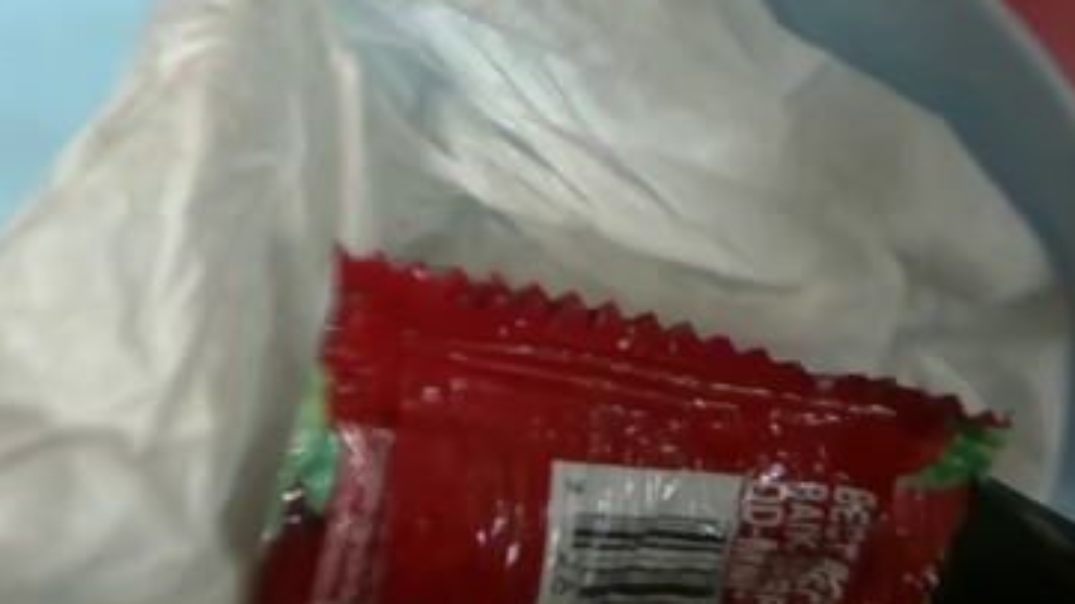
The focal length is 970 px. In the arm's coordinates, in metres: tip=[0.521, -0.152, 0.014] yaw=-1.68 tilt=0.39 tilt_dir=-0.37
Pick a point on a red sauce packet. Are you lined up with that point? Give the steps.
Red sauce packet: at (617, 519)
Going straight down, the gripper lands at: (462, 523)
Gap right in the picture ≈ 0.009 m
Gap up in the picture ≈ 0.012 m
Picture right, in the arm's axes = (cos(yaw), sin(yaw)) = (cos(-1.68), sin(-1.68)) = (-0.109, -0.994)
Picture up, in the arm's axes = (-sin(yaw), cos(yaw)) = (0.994, -0.109)
Move = gap right × picture right + gap up × picture up = 0.009 × (-0.109, -0.994) + 0.012 × (0.994, -0.109) = (0.011, -0.010) m
New position = tip + move = (0.521, -0.152) + (0.011, -0.010) = (0.532, -0.162) m
Distance to move = √(0.011² + (-0.010)²) = 0.015 m
Lined up (within 0.02 m)? 0.015 < 0.02, so yes
